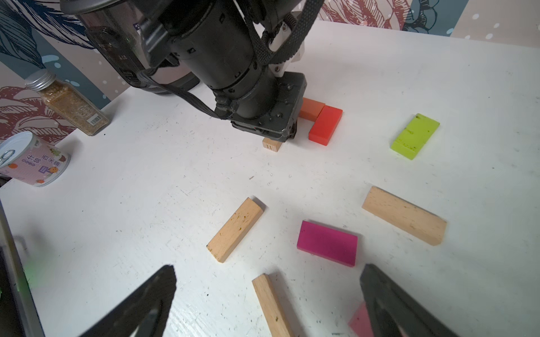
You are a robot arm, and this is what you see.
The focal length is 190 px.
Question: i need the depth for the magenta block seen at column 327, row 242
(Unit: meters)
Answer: 0.206 meters

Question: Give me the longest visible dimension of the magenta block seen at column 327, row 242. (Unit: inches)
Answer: 2.4 inches

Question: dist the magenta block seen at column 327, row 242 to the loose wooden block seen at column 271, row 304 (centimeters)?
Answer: 8.0 centimeters

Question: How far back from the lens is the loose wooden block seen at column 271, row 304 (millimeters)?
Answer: 179 millimeters

